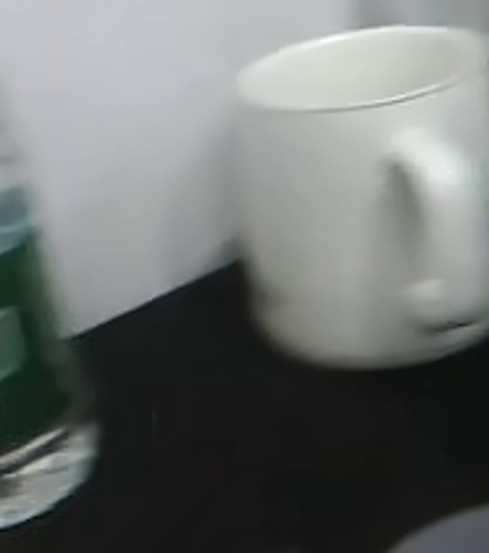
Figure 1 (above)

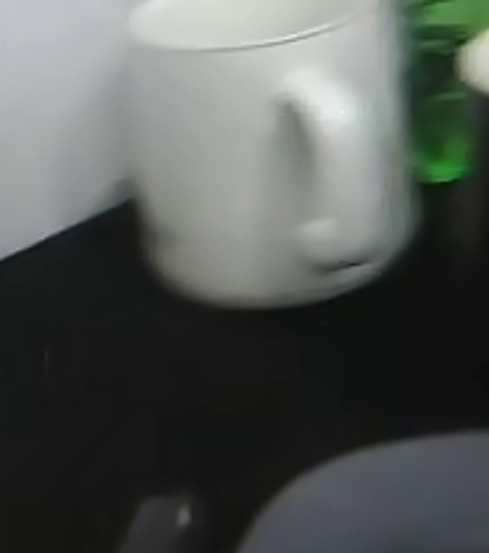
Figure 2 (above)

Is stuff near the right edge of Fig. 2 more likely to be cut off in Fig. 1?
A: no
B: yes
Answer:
B
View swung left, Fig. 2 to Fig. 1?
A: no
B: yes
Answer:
B
